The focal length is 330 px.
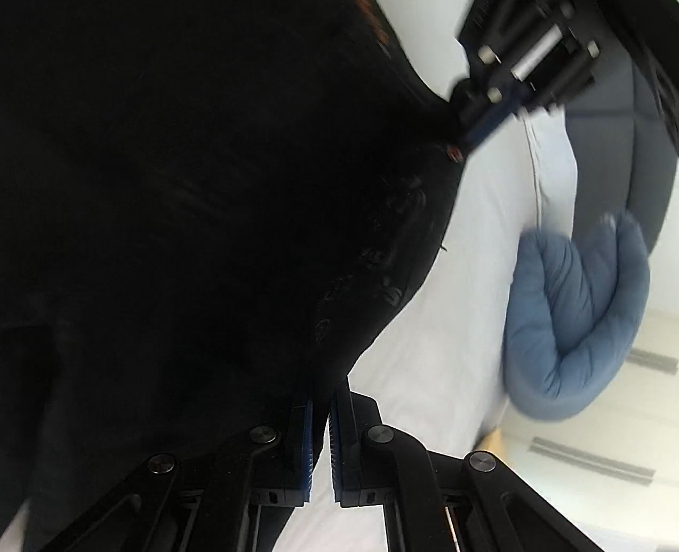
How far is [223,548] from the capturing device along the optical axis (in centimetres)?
4.1

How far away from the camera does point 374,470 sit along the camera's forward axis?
0.239 feet

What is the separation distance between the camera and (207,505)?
0.052 m

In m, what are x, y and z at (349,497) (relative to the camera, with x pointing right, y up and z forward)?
(0.003, -0.053, 0.066)

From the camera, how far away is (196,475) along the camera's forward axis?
6.7cm

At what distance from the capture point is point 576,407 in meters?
0.489

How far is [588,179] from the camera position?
3.442ft

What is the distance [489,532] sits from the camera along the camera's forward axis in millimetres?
47

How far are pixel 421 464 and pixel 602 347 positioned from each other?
26.74 inches

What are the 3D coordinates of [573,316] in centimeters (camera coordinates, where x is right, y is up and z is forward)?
(48.7, -7.7, 56.2)

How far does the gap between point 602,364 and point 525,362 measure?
17.6cm

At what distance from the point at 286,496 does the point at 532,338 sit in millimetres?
631

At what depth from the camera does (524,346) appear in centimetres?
55.8

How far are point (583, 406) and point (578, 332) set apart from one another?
0.155 metres

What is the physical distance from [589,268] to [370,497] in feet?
2.531

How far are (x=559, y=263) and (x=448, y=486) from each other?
2.264 ft

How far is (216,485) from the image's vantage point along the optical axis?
59 mm

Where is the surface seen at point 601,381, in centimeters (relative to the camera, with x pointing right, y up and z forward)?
(52.0, -20.0, 47.7)
